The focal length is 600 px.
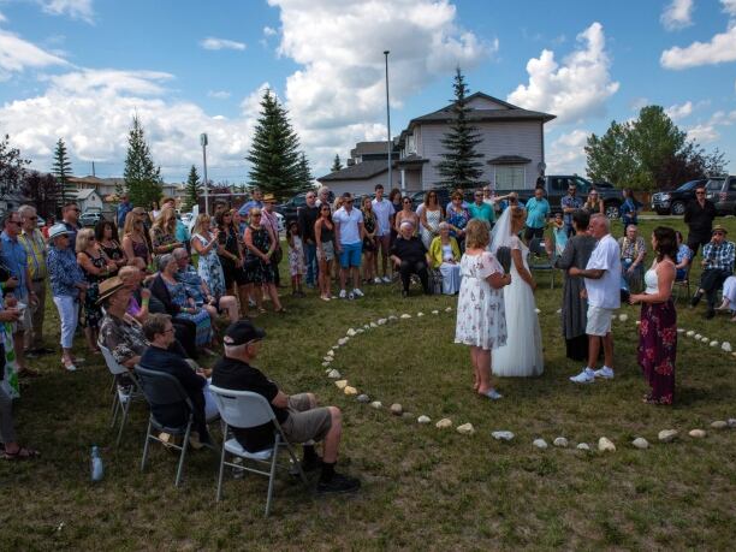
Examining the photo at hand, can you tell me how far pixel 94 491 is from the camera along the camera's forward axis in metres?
4.49

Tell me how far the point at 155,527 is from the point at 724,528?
3.63 meters

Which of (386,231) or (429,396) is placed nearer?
(429,396)

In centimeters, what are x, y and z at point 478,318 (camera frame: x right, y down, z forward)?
(111, 42, 610)

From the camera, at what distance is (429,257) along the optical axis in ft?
38.7

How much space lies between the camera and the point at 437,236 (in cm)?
1212

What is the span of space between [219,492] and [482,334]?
2987mm

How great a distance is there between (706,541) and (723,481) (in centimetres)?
91

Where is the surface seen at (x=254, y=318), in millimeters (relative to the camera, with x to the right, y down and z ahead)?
(-1878, 695, 9892)

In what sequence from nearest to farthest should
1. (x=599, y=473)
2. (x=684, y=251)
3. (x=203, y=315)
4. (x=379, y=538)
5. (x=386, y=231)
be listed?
1. (x=379, y=538)
2. (x=599, y=473)
3. (x=203, y=315)
4. (x=684, y=251)
5. (x=386, y=231)

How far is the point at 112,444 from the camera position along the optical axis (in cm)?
527

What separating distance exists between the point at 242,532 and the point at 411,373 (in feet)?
11.2

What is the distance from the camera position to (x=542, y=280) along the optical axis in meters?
12.7

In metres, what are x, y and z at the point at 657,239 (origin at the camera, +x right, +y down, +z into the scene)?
(2.84, -0.35, 5.99)

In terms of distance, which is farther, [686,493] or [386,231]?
[386,231]

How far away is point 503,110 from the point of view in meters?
39.5

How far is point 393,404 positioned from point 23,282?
491 centimetres

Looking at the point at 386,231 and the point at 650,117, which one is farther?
the point at 650,117

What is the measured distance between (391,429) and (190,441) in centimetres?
175

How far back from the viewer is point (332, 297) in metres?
11.4

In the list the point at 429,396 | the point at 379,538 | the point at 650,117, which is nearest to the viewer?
the point at 379,538

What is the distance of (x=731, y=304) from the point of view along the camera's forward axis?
9.15 m

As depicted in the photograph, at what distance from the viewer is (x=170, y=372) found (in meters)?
4.57
